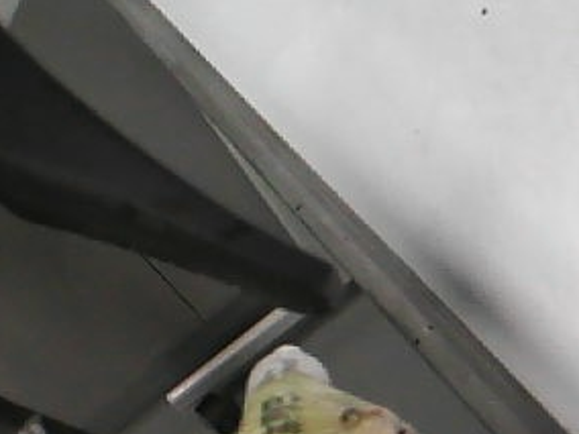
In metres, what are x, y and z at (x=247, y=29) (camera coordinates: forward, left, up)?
(0.413, 0.017, 0.076)

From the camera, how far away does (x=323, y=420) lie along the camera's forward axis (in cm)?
13.3

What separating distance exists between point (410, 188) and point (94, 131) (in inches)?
7.31

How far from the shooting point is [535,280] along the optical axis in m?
0.28

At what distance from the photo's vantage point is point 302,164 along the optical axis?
0.38m

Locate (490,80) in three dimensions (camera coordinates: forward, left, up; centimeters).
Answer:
(28.8, -5.7, 3.9)

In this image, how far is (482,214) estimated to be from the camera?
0.29 m

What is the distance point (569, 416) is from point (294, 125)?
0.543 feet

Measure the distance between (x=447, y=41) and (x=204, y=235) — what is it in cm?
17.5

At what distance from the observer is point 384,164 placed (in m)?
0.34

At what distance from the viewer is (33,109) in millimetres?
149

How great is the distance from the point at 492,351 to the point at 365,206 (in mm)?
76

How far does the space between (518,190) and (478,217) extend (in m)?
0.02

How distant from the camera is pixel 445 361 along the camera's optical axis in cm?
30.5

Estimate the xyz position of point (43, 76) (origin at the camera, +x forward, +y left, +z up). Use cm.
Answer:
(14.9, 3.6, 2.0)

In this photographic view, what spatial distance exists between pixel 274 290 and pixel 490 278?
154 millimetres

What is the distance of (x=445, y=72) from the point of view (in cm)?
30.5

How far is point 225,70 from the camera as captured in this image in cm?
43.1
